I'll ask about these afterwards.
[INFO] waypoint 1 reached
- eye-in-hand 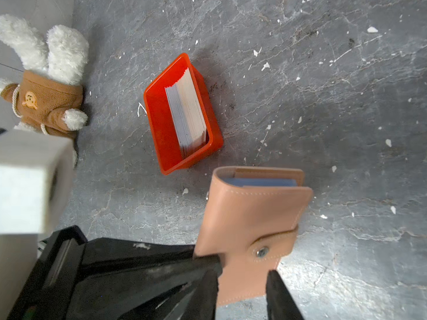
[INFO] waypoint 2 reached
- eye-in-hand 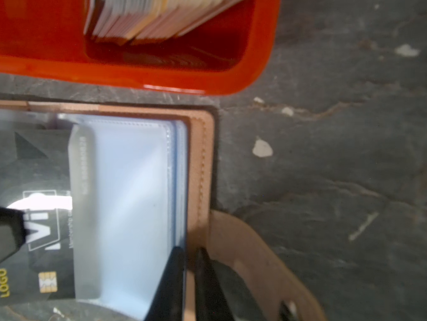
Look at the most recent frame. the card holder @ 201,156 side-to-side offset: Right by 0.006 metres.
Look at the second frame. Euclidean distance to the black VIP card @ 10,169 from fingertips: 0.103 metres.
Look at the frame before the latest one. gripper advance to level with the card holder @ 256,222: 0.037 metres.
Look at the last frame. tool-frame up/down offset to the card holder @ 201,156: Up by 0.039 metres.
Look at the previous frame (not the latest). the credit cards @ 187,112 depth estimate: 0.249 metres.
